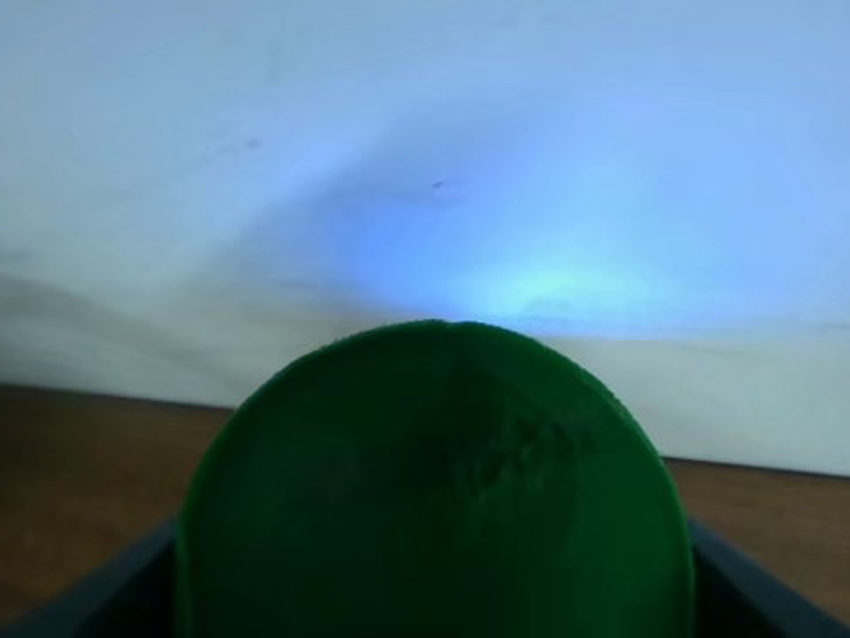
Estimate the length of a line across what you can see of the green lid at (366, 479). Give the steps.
Physical size ≈ 6.4 cm
Edge pixels: (195, 479), (670, 479)
Apparent size = 670 − 195 = 475 px
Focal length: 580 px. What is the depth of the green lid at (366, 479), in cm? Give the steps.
Distance from the camera = focal length × physical size / apparent size = 580 × 6.4 / 475 = 7.8 cm
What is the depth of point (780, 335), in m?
0.233
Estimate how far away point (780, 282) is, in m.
0.211
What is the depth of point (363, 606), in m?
0.071
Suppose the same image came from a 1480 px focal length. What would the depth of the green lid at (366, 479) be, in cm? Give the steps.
Distance from the camera = focal length × physical size / apparent size = 1480 × 6.4 / 475 = 19.9 cm
